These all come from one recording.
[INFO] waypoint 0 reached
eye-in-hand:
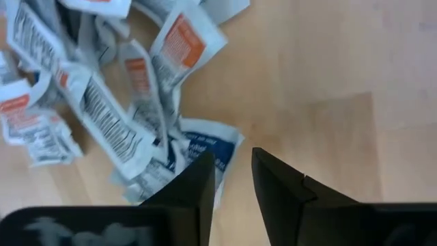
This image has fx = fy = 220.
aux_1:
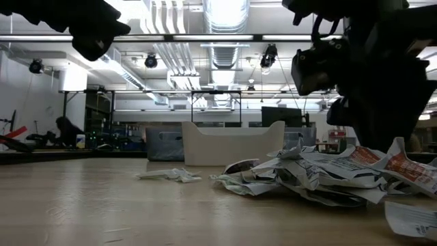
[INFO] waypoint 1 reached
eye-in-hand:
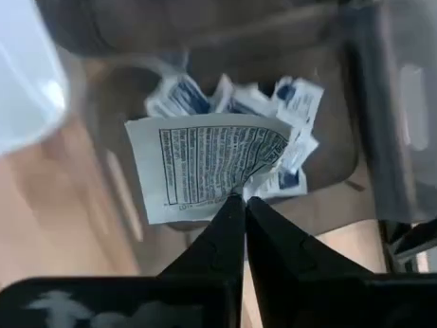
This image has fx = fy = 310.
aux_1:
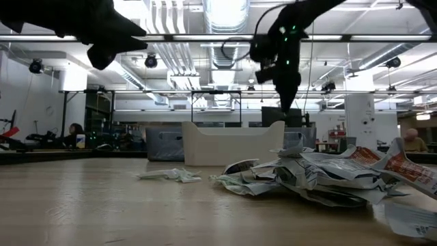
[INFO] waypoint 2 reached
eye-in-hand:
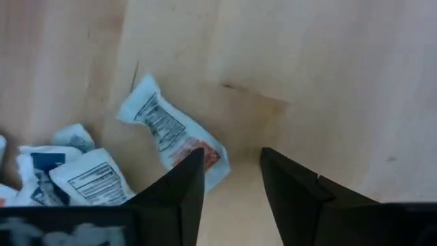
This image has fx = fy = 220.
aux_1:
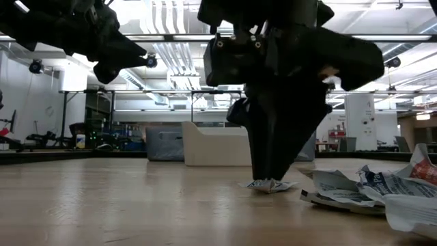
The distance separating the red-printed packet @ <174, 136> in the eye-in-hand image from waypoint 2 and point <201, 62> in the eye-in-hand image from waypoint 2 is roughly four centimetres.
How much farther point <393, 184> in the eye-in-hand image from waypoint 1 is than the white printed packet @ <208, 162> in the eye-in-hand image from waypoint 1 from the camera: twelve centimetres.
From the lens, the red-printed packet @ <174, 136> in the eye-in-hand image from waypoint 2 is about eleven centimetres away.
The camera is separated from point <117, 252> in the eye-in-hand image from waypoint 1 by twenty-five centimetres.
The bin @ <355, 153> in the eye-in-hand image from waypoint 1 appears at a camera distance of twenty-six centimetres.
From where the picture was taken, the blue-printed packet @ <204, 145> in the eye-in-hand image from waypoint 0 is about twelve centimetres away.
